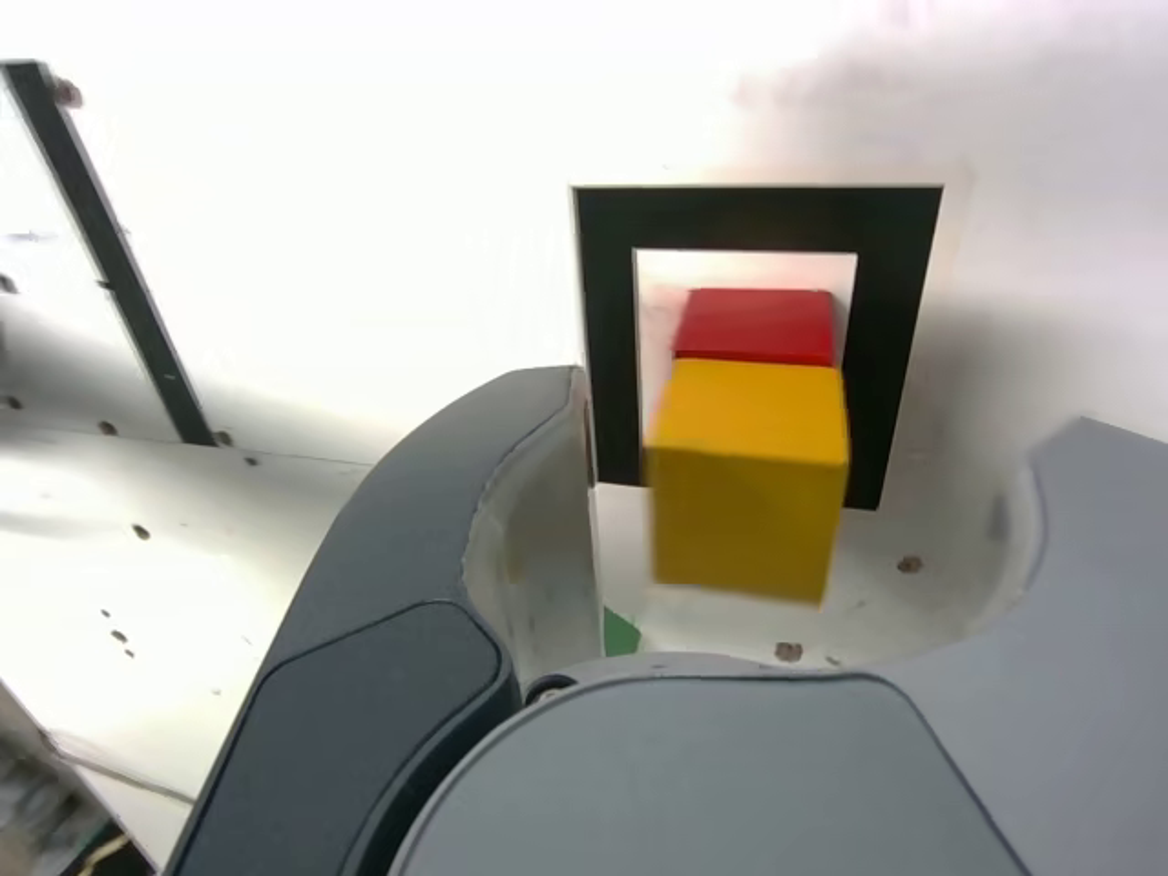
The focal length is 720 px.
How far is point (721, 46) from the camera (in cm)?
17.3
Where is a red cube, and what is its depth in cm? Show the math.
Location: (758, 329)
Endpoints: (680, 321), (839, 329)
Span in pixels = √((839 - 680)² + (329 - 321)²) = 159 px
True span ≈ 4.1 cm
Depth = focal length · true span / span in pixels = 720 · 4.1 / 159 = 18.6 cm
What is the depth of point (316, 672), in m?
0.070
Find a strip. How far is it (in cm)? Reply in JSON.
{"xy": [104, 258], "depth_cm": 26.3}
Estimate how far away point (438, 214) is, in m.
0.217
